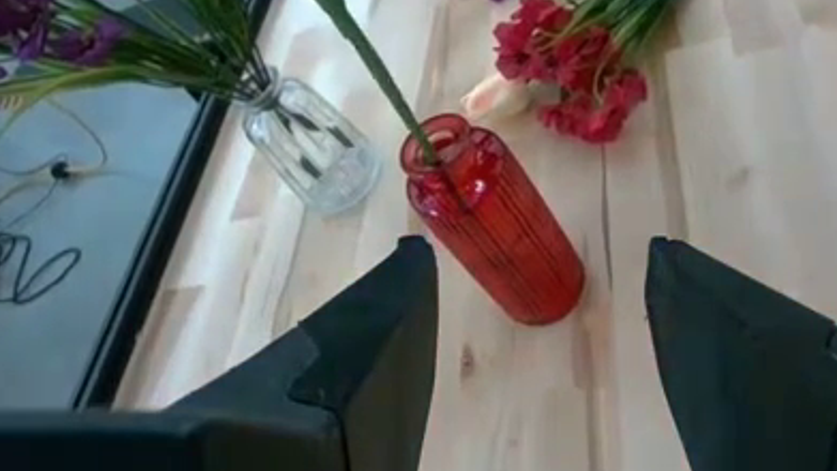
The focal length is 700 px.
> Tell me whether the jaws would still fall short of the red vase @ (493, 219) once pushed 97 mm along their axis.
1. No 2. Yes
2
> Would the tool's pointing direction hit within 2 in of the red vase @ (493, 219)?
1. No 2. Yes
1
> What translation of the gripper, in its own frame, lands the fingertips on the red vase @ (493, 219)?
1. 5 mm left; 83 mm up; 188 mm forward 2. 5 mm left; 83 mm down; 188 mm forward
2
